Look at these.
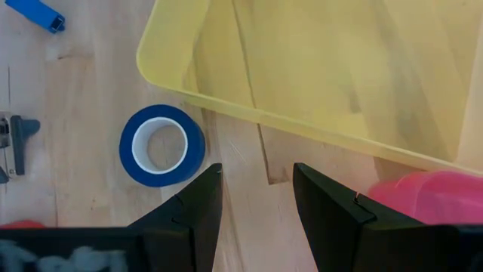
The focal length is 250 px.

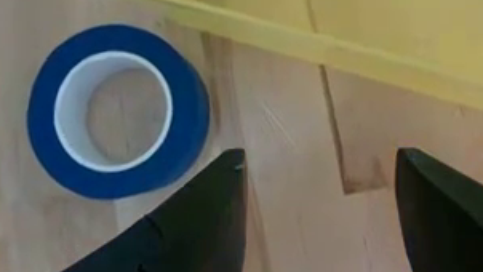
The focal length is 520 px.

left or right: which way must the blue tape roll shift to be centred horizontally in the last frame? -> right
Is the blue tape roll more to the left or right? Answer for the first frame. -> left
